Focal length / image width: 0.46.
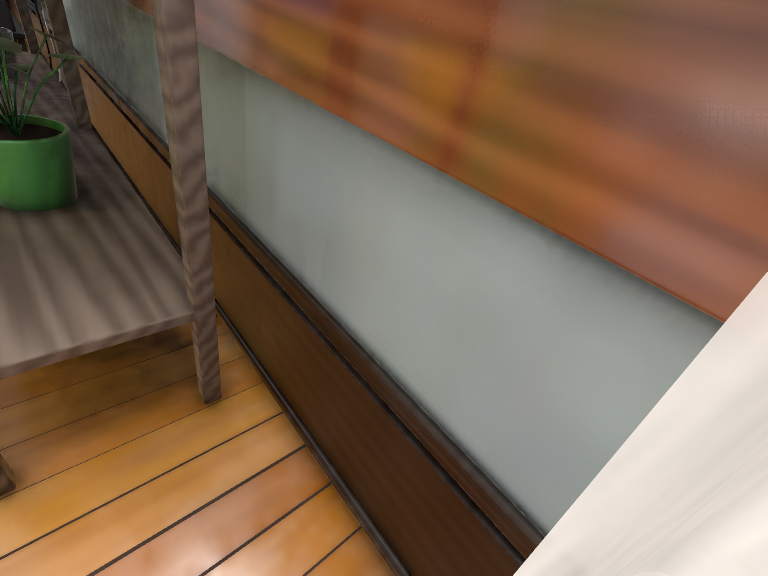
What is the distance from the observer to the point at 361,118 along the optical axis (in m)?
0.243

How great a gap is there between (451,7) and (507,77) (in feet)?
0.156

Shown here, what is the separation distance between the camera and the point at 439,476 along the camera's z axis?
0.288 m

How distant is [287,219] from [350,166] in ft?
0.420

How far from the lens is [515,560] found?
0.251 metres

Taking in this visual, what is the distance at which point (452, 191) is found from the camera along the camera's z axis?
0.750ft

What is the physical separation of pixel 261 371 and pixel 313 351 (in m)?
0.161

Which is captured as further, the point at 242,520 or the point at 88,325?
the point at 242,520

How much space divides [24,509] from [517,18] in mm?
551

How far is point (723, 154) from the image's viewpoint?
4.79 inches

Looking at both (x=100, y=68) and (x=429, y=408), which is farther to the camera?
(x=100, y=68)

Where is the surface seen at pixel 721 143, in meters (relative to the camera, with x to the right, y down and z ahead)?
(0.111, -0.048, 0.121)

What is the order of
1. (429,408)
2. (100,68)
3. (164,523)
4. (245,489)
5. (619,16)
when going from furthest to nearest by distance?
(100,68) > (245,489) > (164,523) > (429,408) > (619,16)

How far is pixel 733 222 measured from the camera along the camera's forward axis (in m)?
0.124

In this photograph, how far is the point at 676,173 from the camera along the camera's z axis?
132 mm

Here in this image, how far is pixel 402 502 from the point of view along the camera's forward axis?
1.116 ft

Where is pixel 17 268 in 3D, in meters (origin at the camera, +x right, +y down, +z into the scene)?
(-0.377, -0.020, 0.379)

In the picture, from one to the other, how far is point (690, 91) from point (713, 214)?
0.042m

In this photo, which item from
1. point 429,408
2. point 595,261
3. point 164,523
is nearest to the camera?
point 595,261

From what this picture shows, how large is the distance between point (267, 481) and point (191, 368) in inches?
7.83

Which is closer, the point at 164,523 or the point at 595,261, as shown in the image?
the point at 595,261

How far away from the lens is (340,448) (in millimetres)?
409

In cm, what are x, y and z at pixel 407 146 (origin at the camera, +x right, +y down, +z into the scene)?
(1.4, -8.4, 22.0)
